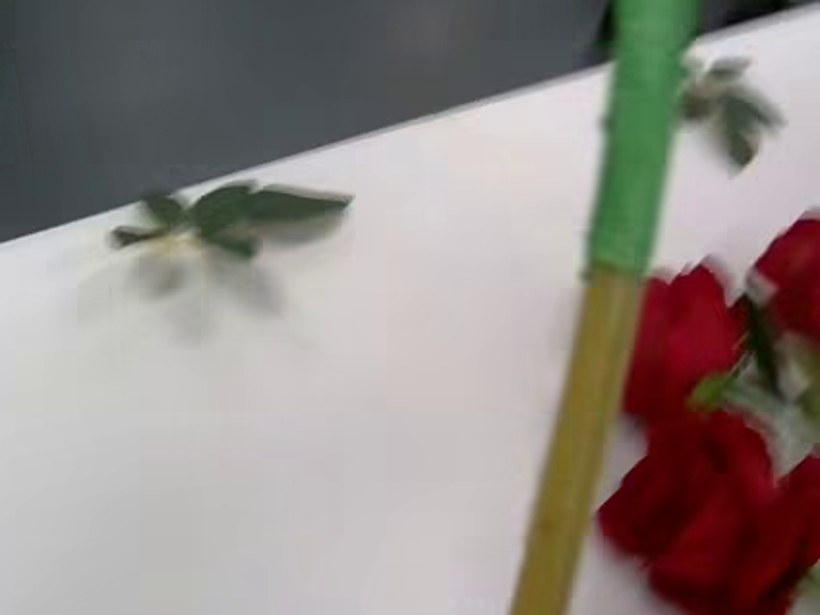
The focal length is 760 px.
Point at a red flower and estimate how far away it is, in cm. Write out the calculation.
Location: (708, 517)
Endpoints: (667, 600), (766, 448)
Span in pixels = √((766 − 667)² + (600 − 448)²) = 181 px
Real span ≈ 7.7 cm
Depth = focal length × real span ÷ span in pixels = 760 × 7.7 ÷ 181 = 32.3 cm
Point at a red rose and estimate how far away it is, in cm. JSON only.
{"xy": [679, 333], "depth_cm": 34.9}
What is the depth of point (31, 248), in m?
0.417
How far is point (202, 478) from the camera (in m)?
0.337
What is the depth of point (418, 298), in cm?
43.3
